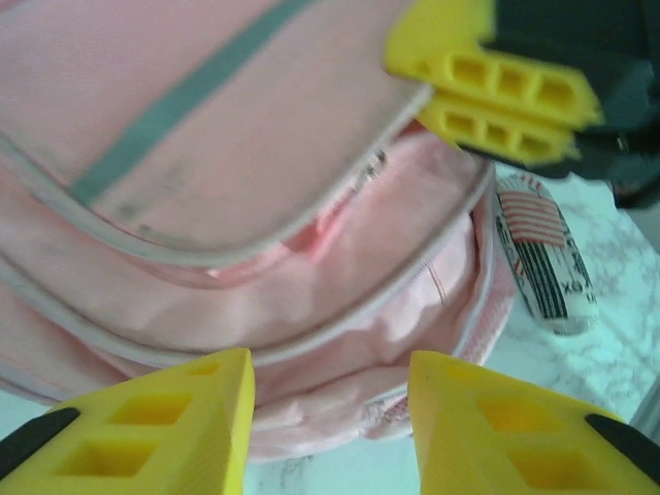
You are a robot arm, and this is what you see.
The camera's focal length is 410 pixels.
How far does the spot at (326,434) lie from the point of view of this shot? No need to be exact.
17 centimetres
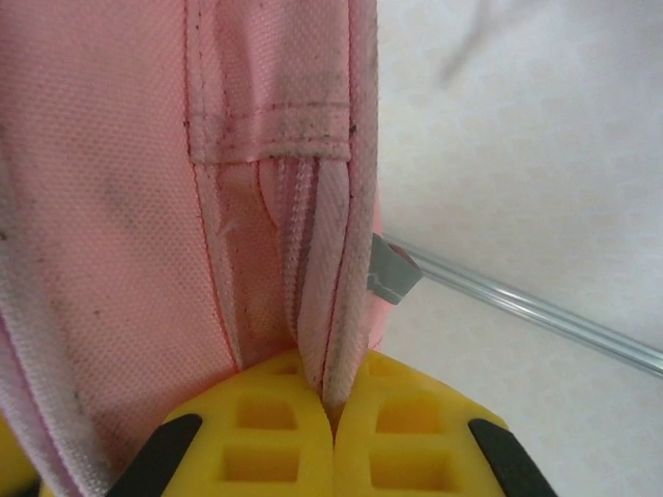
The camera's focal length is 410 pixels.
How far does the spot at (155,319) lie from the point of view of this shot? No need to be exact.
7 centimetres
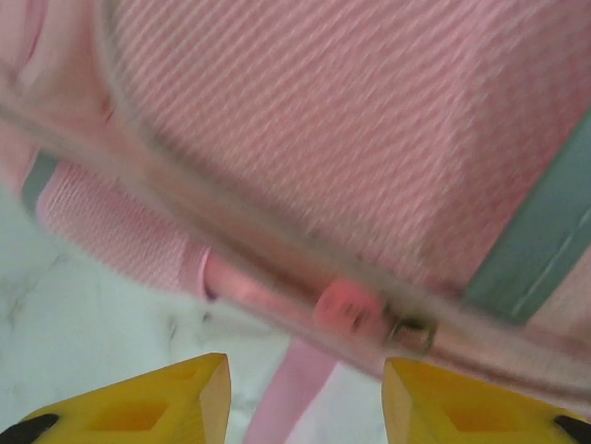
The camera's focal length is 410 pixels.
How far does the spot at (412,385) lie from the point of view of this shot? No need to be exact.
8 centimetres
